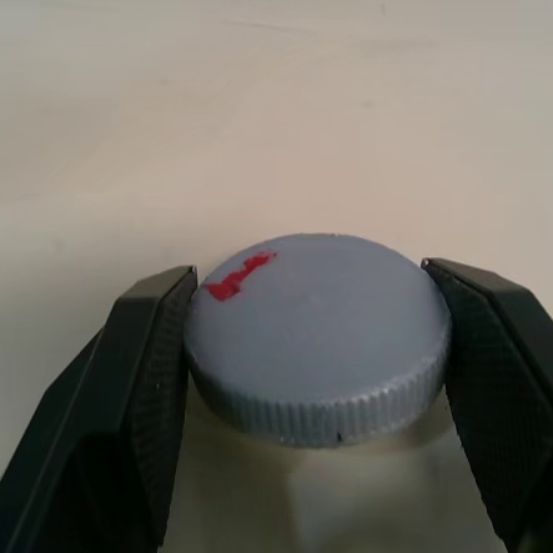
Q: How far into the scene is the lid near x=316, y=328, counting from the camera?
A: 8 cm
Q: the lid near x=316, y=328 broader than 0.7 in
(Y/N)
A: Y
